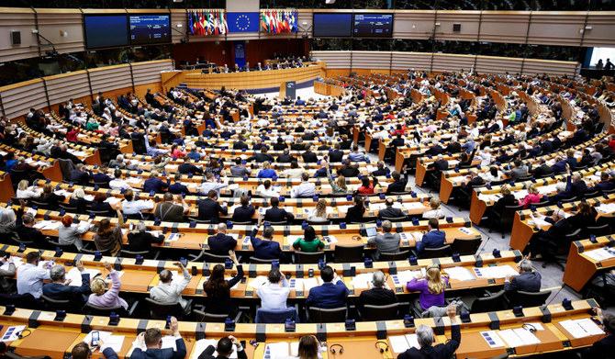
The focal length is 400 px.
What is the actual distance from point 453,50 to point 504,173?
27540 millimetres

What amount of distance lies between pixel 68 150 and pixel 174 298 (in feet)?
36.4

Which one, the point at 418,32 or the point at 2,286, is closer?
the point at 2,286

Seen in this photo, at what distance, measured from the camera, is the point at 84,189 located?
10.9 meters

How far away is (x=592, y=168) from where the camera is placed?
471 inches

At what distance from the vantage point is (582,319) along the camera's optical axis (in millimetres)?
6082

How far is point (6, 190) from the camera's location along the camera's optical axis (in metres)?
11.9

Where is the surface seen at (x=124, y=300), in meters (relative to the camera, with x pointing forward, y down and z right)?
(6.49, 1.94, -2.94)

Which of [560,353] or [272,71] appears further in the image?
[272,71]

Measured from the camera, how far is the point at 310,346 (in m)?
4.63

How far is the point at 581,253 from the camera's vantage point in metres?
7.96

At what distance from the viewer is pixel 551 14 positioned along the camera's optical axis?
2995 centimetres

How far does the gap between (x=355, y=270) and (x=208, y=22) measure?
28.9 m

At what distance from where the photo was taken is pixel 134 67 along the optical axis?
27.9 m

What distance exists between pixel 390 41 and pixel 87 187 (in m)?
33.3

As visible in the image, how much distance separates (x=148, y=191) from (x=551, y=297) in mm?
9735

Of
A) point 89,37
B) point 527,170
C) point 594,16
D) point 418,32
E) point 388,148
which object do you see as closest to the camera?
point 527,170

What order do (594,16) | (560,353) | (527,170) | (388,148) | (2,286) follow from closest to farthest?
(560,353) < (2,286) < (527,170) < (388,148) < (594,16)

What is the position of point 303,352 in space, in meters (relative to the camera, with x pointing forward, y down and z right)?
(4.66, 1.99, -0.05)

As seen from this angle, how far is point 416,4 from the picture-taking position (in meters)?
36.2

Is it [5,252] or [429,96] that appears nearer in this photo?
[5,252]

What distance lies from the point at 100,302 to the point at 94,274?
44.0 inches

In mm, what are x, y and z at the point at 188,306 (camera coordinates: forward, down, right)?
(6648, 2081, -1953)
